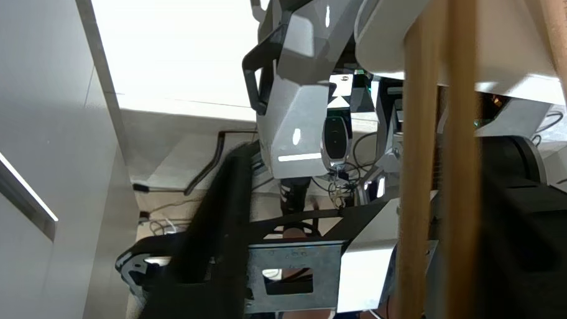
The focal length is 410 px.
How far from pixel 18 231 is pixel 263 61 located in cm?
39.8

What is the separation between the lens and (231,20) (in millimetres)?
829

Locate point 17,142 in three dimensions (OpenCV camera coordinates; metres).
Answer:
(-0.321, -0.021, 0.506)

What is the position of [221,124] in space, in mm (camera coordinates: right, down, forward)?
(-176, -99, 1156)

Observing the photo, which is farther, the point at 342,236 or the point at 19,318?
the point at 19,318

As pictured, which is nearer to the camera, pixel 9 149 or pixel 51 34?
pixel 9 149

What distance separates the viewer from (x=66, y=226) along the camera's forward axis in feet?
2.317

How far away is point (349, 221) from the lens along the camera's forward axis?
0.412 meters

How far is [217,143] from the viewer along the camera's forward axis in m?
1.240

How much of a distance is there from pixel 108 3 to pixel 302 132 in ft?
1.434

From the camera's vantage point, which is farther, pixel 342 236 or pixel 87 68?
pixel 87 68

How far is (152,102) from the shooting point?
106.4cm

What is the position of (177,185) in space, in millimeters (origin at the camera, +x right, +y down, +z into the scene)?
(-380, 95, 1473)

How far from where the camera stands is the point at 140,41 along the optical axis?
87.3cm

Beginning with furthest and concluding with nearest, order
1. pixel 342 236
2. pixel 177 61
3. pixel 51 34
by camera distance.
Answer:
1. pixel 177 61
2. pixel 51 34
3. pixel 342 236

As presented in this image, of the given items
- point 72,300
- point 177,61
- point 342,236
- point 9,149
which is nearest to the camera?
point 342,236

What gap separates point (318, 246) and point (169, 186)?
1.163m

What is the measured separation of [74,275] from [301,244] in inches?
22.24

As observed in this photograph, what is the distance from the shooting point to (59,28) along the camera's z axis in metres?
0.634

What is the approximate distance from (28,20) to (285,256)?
438 millimetres

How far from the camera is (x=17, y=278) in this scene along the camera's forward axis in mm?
519

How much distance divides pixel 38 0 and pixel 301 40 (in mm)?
349

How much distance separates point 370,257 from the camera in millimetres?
399
